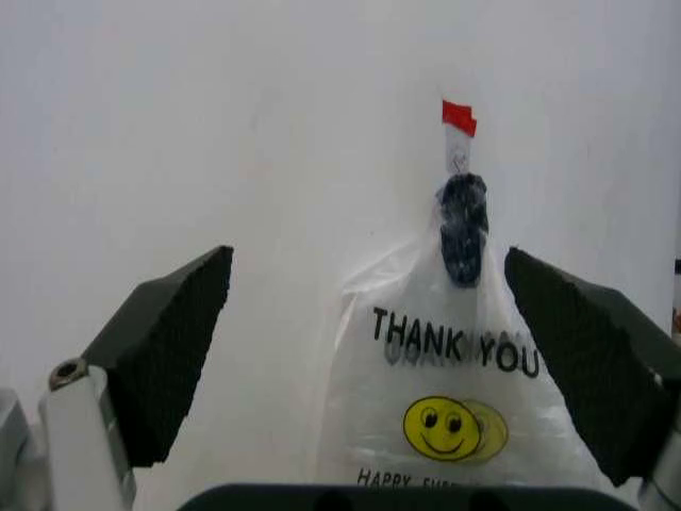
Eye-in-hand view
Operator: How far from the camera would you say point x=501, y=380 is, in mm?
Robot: 453 mm.
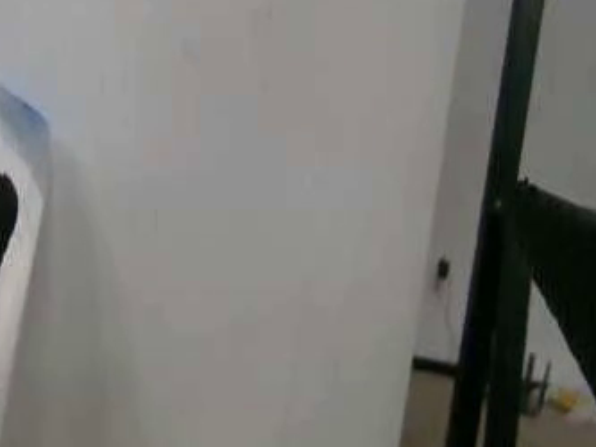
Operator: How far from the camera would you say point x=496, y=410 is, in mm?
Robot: 996 mm.
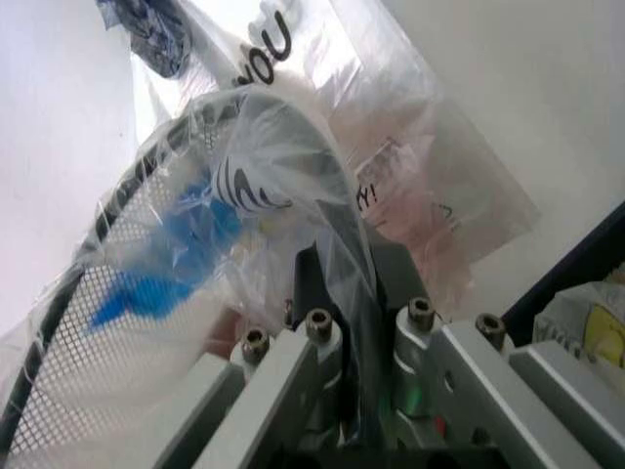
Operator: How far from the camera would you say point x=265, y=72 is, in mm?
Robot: 304 mm.
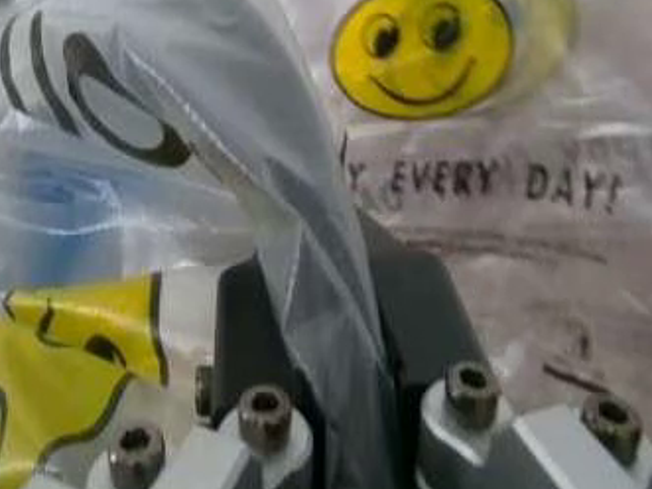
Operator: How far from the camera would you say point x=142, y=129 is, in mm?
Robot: 124 mm.
